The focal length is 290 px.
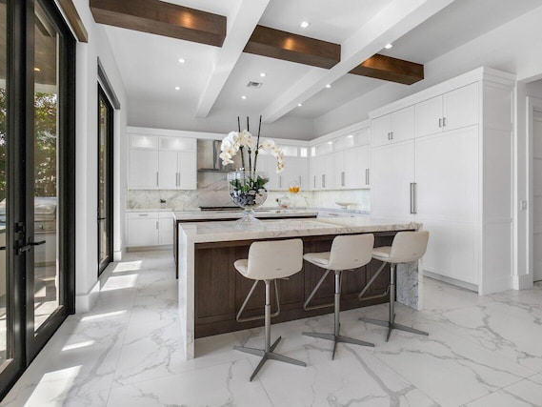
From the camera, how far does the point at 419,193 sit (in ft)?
13.3

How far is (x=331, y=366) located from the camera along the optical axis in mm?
1926

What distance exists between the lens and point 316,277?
277 cm

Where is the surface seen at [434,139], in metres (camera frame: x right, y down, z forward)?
(2.18, -0.85, 3.82)

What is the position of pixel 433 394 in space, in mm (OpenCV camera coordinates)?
(935, 1092, 1648)

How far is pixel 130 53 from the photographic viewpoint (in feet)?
13.9

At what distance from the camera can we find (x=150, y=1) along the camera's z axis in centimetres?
304

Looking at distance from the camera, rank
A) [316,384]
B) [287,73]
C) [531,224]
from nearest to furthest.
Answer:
[316,384] < [531,224] < [287,73]

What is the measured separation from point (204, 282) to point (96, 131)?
7.26 feet

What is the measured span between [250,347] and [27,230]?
1724 millimetres

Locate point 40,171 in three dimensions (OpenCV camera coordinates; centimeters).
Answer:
(-173, -24, 220)

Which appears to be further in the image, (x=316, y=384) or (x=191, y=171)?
(x=191, y=171)

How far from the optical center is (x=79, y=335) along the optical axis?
2.36 metres

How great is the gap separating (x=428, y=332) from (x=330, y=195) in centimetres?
497

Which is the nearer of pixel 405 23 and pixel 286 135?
pixel 405 23

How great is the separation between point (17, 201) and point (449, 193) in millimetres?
4262

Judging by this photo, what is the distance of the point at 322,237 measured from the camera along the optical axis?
254 cm

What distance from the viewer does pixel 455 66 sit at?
161 inches

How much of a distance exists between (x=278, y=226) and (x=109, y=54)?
3.51 metres

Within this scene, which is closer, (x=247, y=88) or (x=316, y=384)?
(x=316, y=384)

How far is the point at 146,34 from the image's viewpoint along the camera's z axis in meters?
3.73

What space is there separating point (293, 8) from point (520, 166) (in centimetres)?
329

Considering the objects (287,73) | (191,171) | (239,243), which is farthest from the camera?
(191,171)
